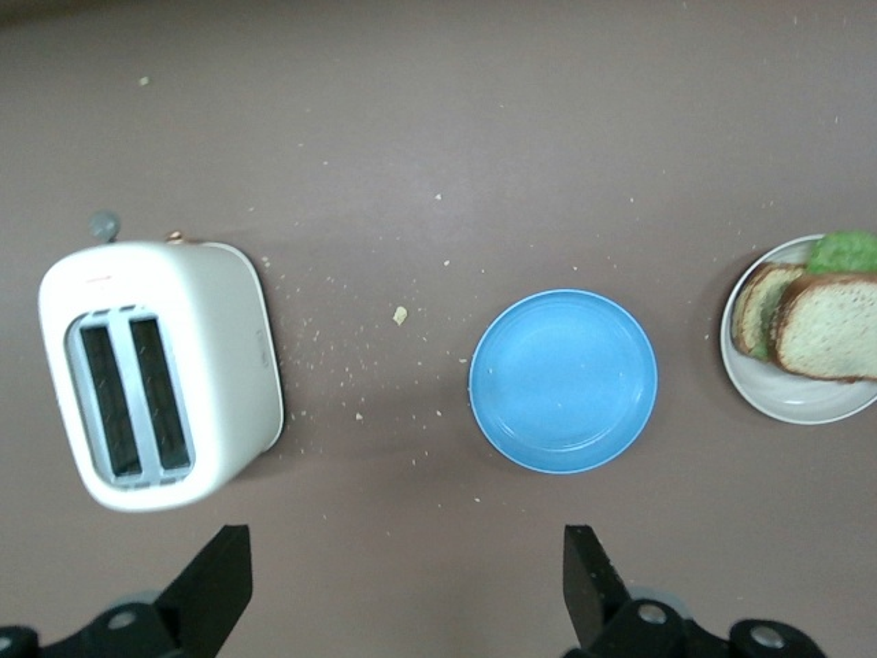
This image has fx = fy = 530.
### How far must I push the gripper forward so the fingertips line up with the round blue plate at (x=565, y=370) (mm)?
417

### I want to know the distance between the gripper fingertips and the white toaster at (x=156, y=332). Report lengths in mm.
372

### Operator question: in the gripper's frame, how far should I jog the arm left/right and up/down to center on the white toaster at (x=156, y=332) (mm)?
left: 233 / up: 39

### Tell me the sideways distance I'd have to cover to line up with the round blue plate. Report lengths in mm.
right: 143

